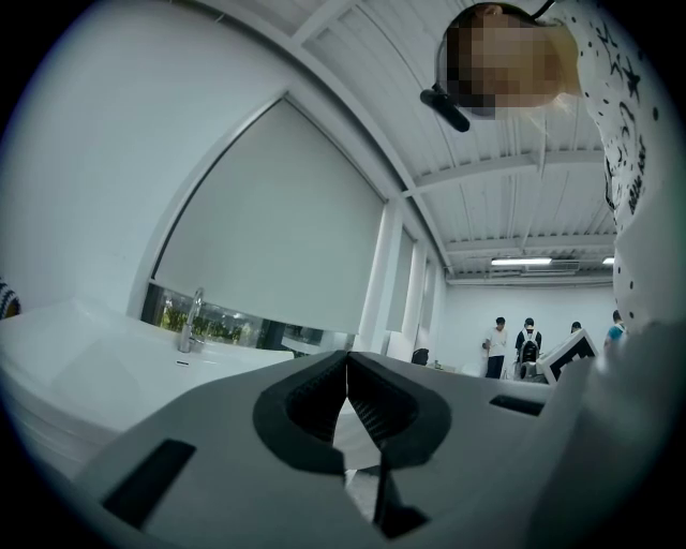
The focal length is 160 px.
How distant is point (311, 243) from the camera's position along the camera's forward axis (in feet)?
3.679

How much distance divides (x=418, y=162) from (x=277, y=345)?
2.313 m

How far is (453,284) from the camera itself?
12.376ft

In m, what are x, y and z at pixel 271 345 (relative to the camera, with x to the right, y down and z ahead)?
(-0.468, 0.474, 0.943)

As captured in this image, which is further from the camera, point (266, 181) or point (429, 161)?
point (429, 161)

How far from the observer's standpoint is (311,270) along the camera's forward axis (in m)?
1.122

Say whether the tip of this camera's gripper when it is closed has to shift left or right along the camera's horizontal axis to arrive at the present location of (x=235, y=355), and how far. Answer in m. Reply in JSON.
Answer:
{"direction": "left", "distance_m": 0.474}

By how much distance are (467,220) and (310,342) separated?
9.620 feet

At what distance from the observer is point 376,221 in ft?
5.709

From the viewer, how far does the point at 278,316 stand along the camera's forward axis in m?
0.936

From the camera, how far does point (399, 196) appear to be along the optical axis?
1.806 metres

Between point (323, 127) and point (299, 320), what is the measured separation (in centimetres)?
161.3

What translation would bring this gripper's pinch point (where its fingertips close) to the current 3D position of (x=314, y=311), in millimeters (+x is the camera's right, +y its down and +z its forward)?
(-223, 229, 1029)

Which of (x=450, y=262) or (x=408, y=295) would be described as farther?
(x=450, y=262)

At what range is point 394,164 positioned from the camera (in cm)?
148.0

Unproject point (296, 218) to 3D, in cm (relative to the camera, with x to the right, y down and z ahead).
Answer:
(-32.0, -36.2, 102.7)

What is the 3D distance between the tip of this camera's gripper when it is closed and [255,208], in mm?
981

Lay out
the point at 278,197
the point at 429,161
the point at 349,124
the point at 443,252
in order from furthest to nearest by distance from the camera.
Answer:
the point at 443,252, the point at 429,161, the point at 349,124, the point at 278,197

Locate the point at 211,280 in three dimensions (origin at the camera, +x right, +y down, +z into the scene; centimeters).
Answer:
(-65.9, 4.0, 67.4)

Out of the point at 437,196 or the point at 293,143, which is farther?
the point at 437,196

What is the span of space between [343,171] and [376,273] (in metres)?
1.046

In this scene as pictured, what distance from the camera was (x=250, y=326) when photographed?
1.000 meters

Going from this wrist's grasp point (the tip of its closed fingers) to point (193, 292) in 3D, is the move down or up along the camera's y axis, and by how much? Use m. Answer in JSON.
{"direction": "down", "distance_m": 0.042}

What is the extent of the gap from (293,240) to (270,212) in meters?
0.224

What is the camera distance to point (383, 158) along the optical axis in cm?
153.9

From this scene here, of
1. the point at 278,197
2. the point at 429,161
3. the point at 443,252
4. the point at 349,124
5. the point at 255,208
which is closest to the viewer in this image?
the point at 255,208

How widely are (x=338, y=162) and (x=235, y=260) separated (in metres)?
1.193
